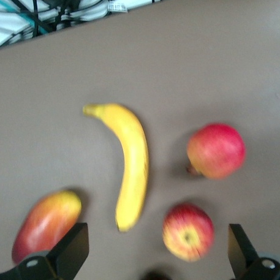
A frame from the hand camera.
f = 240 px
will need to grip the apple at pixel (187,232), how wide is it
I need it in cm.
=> 7.1 cm
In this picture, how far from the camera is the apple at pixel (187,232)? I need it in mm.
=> 307 mm
